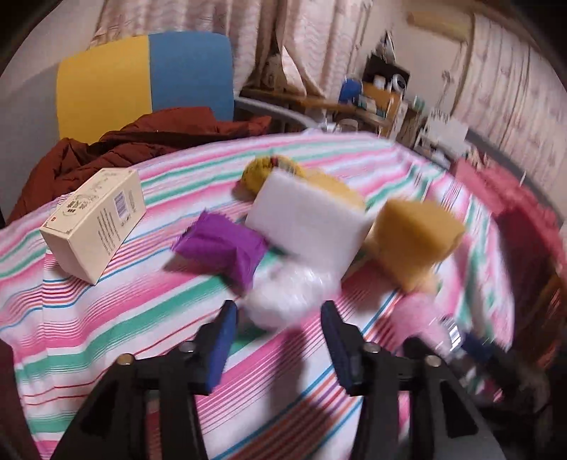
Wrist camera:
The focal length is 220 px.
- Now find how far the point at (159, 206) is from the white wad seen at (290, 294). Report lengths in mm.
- about 170 millimeters
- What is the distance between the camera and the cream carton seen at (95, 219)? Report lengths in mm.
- about 117 millimeters
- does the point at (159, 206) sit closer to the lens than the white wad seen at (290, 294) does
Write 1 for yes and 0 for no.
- 0
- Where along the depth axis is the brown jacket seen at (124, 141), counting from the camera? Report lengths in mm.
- about 323 millimeters
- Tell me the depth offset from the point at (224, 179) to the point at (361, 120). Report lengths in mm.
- about 1265 millimeters
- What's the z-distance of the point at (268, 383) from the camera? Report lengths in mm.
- about 107 millimeters
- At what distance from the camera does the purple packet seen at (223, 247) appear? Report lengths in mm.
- about 139 millimeters
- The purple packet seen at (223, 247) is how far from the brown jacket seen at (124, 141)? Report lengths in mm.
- about 398 millimeters
